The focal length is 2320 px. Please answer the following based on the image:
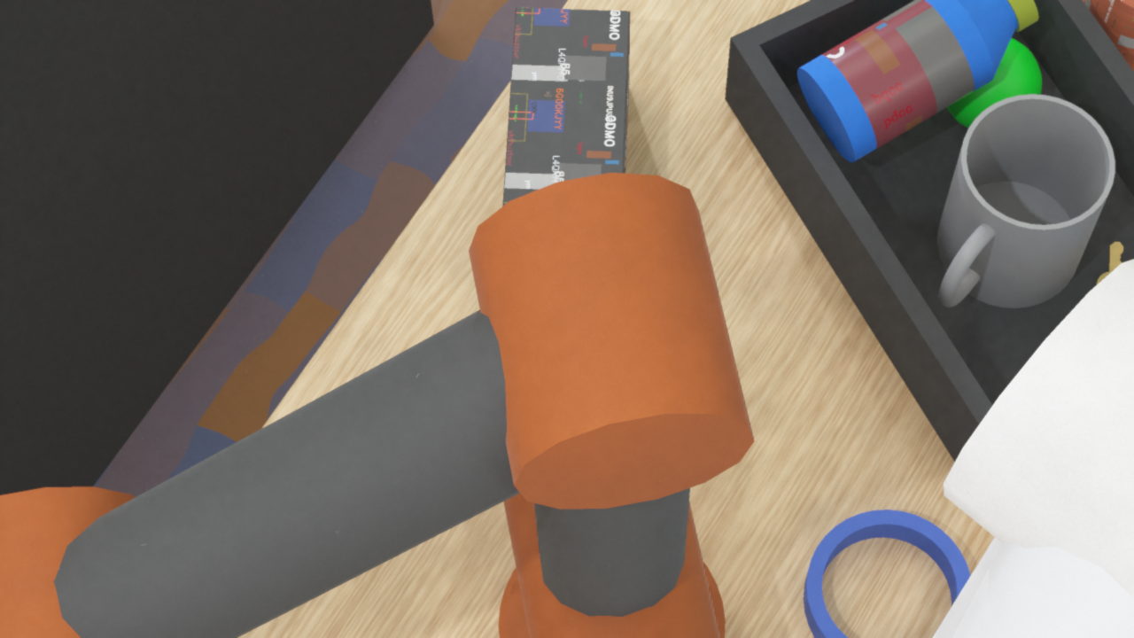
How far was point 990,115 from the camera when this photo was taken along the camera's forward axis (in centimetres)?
134.0

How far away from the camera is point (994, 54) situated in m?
1.359

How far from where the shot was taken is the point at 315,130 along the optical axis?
2.070 m

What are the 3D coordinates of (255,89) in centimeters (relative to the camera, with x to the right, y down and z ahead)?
(-25.6, -18.9, 190.7)

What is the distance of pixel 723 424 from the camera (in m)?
0.898

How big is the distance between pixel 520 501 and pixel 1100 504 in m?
0.512

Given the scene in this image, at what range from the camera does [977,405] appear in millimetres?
1299

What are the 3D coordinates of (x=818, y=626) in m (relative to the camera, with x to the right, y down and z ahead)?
(0.141, 0.172, 1.302)

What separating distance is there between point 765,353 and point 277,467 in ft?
1.653

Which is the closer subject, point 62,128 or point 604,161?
point 604,161

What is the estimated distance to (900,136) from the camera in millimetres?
1451

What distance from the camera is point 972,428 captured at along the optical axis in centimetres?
130.9

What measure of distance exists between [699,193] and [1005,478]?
0.704 meters

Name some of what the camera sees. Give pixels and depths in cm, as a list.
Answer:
- bottle (908, 68): 134.6 cm
- mug (1028, 183): 143.0 cm

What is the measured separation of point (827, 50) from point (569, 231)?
581mm

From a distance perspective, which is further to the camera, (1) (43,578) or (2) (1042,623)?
(1) (43,578)

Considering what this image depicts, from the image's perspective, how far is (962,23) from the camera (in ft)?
4.426

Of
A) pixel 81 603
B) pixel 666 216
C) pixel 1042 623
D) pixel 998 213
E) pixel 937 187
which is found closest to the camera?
pixel 1042 623
